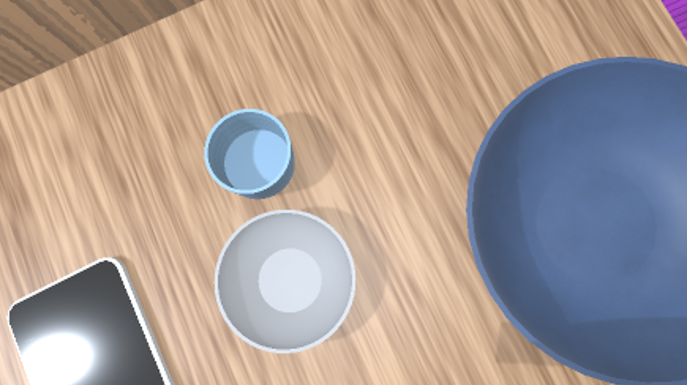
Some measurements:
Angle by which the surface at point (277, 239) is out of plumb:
53°
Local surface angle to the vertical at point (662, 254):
84°
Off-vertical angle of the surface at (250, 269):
54°
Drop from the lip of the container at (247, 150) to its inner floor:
0.027 m
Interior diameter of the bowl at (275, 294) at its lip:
0.077 m
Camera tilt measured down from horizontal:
78°
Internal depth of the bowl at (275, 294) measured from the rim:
0.019 m
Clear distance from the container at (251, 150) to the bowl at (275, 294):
0.012 m
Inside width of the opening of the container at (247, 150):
0.047 m
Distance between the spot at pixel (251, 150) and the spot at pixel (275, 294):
0.092 m
